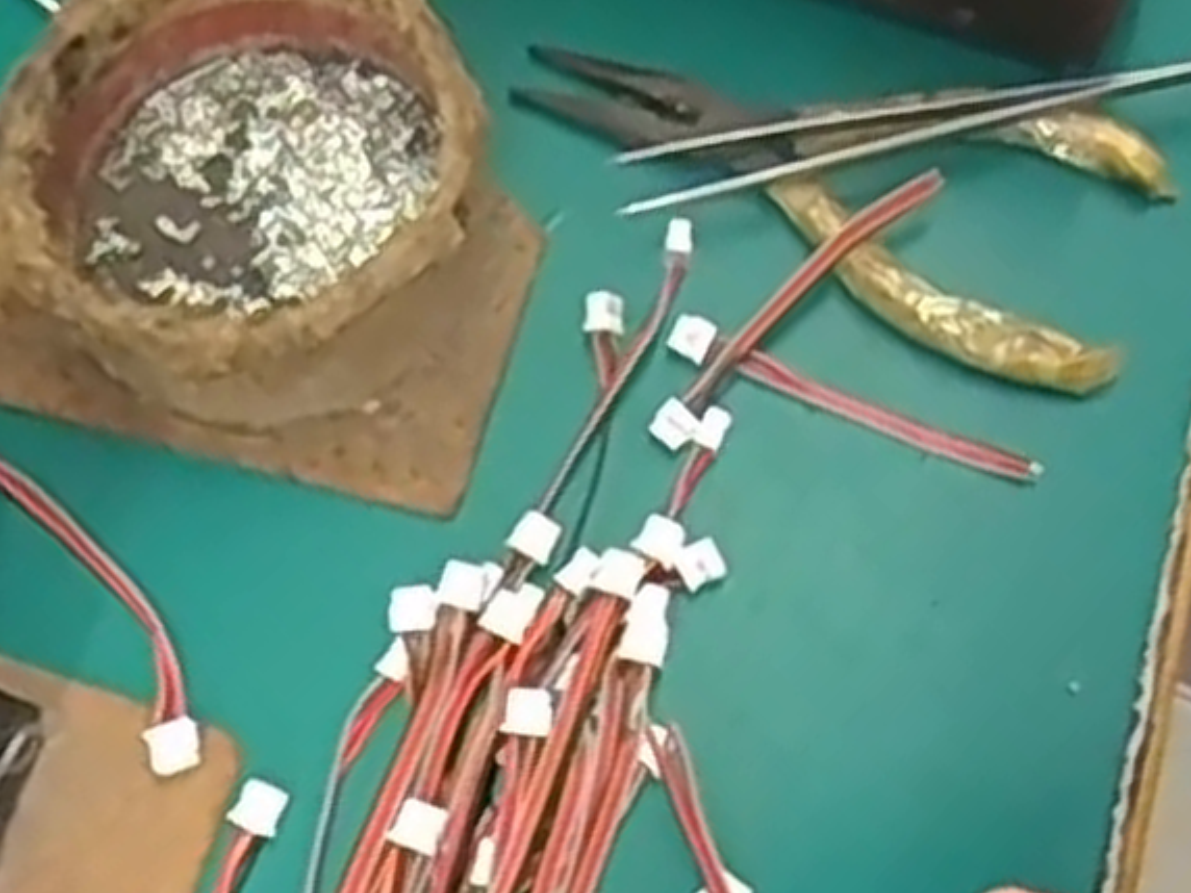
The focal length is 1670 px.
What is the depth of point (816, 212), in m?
0.337
